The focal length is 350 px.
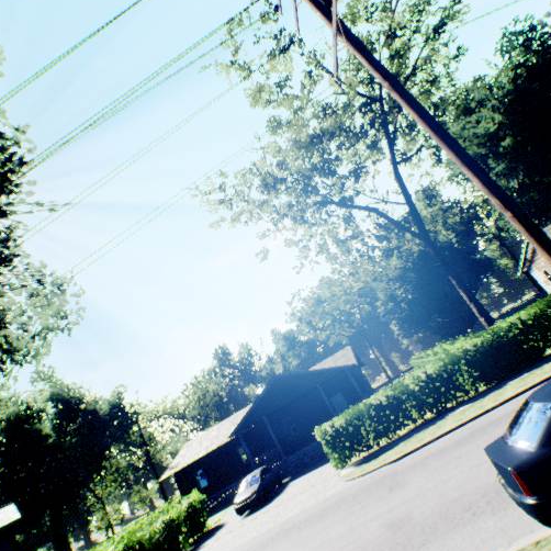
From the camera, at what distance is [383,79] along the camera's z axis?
6.44 m

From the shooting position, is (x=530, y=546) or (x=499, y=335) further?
(x=499, y=335)

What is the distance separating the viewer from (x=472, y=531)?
628 centimetres

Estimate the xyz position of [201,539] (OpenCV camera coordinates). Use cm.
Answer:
(-436, 1561, 2035)

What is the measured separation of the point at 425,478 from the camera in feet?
33.0

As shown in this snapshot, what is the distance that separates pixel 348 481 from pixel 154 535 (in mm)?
11947

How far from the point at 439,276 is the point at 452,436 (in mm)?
45229

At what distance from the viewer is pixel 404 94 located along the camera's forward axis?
6.22 meters

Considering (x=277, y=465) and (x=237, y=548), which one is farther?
(x=277, y=465)

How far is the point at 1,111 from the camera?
9.89m

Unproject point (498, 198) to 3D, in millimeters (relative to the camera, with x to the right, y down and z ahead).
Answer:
(3378, -1160, 5357)

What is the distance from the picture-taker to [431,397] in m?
16.9

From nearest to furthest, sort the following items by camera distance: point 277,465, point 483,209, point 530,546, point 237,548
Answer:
point 530,546 → point 237,548 → point 277,465 → point 483,209

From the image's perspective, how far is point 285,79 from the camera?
19.1m

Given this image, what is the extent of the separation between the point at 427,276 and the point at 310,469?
131 ft

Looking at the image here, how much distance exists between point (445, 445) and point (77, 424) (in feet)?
274

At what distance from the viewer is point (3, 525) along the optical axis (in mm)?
32125

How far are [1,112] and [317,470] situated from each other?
2222cm

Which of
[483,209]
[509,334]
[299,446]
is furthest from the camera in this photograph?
[483,209]

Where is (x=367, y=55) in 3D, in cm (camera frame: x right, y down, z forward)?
(170, -408, 663)

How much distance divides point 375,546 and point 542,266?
37123 millimetres

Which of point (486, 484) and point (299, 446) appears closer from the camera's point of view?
point (486, 484)

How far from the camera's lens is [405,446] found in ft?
47.1
